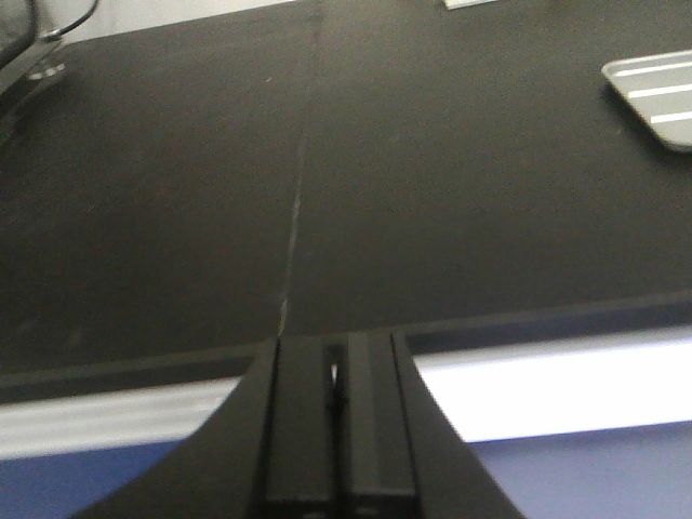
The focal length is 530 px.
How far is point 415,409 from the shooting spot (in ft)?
0.294

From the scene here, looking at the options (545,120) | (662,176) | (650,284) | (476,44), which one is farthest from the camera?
(476,44)

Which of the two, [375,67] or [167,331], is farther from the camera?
[375,67]

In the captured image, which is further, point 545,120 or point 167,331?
point 545,120

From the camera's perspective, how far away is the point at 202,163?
0.474 metres

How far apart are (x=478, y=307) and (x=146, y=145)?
0.374 meters

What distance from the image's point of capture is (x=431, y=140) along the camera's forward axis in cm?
43.6

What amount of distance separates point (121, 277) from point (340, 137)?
0.702 ft

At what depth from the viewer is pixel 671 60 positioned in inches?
17.96

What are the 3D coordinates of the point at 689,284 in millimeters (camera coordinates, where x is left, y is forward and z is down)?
(-185, 280, 26)

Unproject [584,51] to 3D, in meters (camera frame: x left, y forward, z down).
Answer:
(-0.239, 0.513, -0.176)

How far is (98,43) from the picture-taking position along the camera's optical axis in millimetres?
853

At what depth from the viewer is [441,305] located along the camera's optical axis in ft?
0.973

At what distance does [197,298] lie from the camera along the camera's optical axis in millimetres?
337

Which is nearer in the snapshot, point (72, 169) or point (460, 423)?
point (460, 423)

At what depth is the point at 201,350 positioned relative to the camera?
305 mm

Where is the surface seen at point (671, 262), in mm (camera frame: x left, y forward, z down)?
(-184, 292, 15)

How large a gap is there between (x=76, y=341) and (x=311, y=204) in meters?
0.179

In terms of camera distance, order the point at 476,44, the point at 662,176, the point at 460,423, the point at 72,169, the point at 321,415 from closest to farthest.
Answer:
the point at 321,415 < the point at 460,423 < the point at 662,176 < the point at 72,169 < the point at 476,44

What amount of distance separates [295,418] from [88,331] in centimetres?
28.5

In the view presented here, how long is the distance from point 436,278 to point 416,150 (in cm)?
14.6

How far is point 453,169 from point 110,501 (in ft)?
1.181

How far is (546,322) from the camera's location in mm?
275
